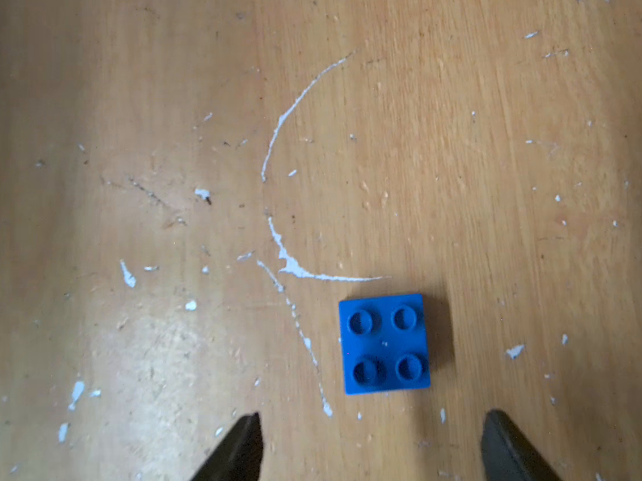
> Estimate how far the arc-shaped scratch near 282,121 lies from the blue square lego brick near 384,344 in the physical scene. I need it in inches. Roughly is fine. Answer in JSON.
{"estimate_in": 4}
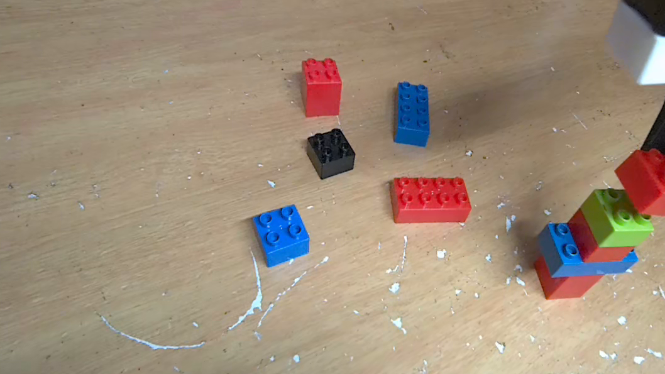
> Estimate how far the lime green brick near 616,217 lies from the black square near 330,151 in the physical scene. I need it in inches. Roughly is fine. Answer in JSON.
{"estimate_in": 9}
